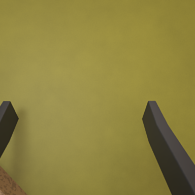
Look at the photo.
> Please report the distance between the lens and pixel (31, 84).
around 0.146 meters
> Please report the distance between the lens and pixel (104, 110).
around 0.149 meters
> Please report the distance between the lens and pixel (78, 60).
around 0.153 meters
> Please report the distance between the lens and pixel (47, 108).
around 0.144 meters
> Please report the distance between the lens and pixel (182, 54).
around 0.163 meters
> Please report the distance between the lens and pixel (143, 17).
around 0.166 meters
